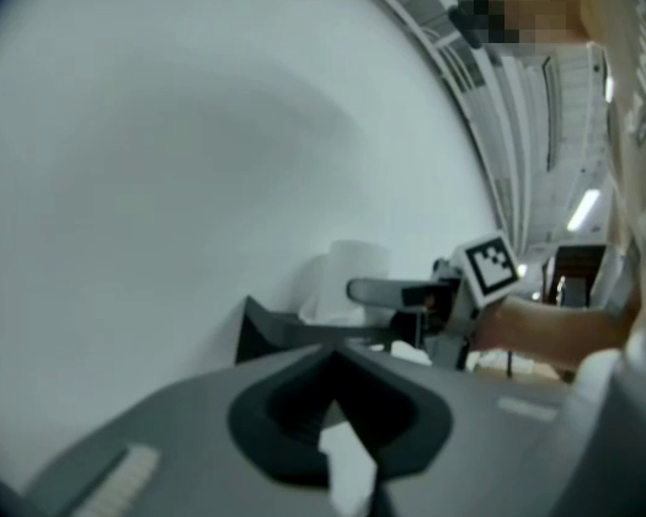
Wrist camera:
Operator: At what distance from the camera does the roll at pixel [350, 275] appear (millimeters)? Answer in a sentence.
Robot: In camera coordinates, the roll at pixel [350, 275] has a depth of 199 mm.
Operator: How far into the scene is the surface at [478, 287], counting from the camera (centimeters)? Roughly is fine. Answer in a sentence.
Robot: The surface at [478, 287] lies at roughly 14 cm from the camera.
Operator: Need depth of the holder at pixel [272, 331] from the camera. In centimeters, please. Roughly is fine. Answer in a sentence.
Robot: From where the picture was taken, the holder at pixel [272, 331] is about 12 cm away.
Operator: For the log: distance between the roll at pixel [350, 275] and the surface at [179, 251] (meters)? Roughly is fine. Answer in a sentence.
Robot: From the roll at pixel [350, 275] to the surface at [179, 251] it is 0.18 m.
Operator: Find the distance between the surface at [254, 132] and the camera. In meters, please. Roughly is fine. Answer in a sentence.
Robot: From where the picture was taken, the surface at [254, 132] is about 0.20 m away.
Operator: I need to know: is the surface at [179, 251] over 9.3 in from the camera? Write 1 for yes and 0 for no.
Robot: 0
